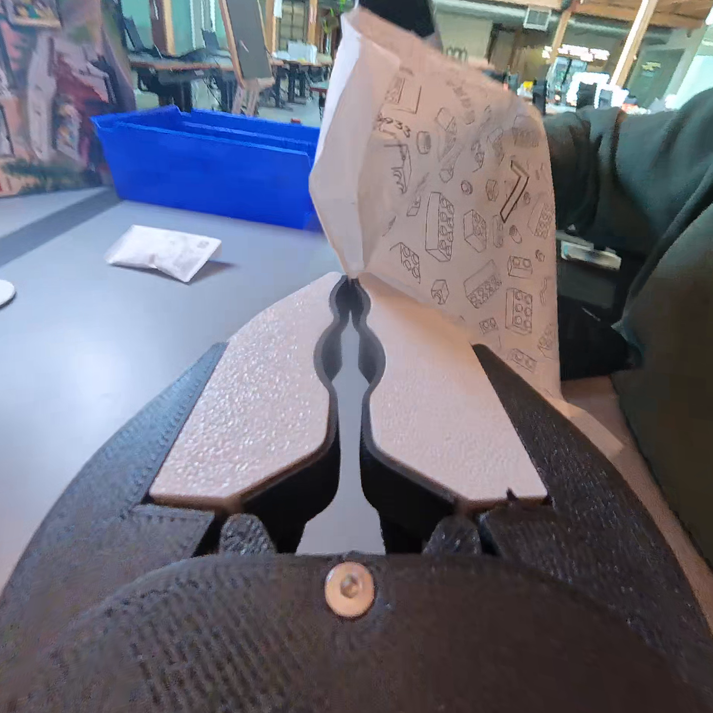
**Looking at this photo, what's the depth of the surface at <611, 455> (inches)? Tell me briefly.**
Estimated at 11.6 inches.

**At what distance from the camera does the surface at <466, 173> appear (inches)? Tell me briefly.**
Looks like 4.8 inches.

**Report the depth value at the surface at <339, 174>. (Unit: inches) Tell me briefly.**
Looks like 4.1 inches.

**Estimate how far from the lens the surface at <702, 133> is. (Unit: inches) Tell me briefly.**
Looks like 13.5 inches.

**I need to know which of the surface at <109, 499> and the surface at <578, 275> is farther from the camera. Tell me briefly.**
It would be the surface at <578, 275>.

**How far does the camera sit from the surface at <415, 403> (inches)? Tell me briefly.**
It's about 3.3 inches away.

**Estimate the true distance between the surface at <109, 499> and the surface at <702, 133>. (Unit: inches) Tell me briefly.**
The distance is about 19.4 inches.

